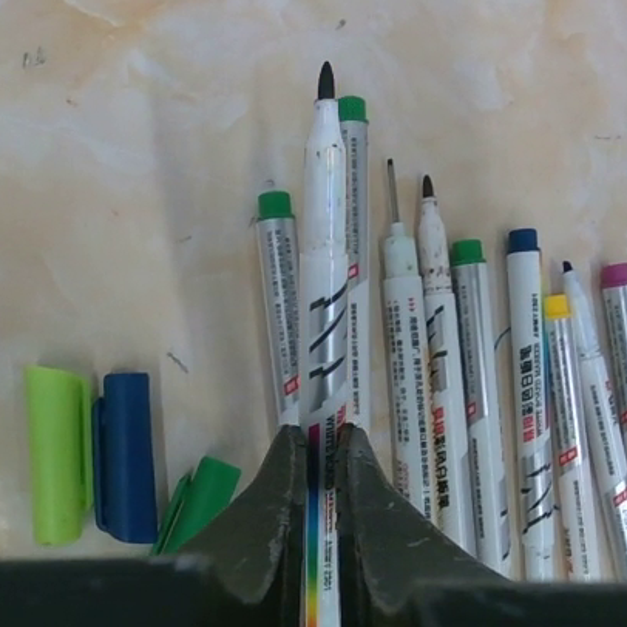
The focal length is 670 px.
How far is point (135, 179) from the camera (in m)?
0.17
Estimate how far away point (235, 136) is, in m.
0.18
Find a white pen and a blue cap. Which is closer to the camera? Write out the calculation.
White pen: pixel (598, 397), depth ~ 21.9 cm
Blue cap: pixel (124, 434), depth ~ 16.1 cm
Comparison: 16.1 < 21.9
Closer to the camera: blue cap
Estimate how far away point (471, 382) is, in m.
0.20
